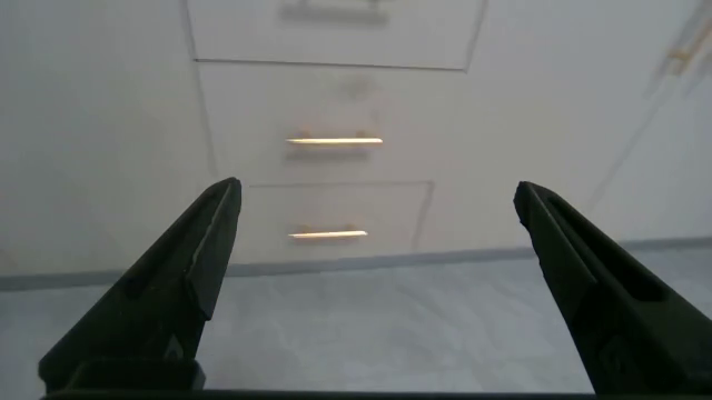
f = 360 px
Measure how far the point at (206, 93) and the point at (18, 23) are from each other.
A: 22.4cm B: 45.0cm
A
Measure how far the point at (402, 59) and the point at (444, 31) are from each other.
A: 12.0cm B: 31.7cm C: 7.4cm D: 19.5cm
C
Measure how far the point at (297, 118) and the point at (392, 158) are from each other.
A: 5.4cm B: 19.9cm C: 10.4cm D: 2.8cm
B
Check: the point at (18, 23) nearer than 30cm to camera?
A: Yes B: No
B
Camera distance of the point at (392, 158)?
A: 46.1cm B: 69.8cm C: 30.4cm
B
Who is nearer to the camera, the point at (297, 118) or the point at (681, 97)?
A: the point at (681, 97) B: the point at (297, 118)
B
